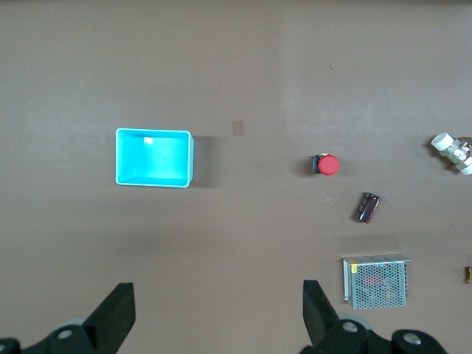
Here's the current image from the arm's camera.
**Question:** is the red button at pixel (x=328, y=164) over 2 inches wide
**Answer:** no

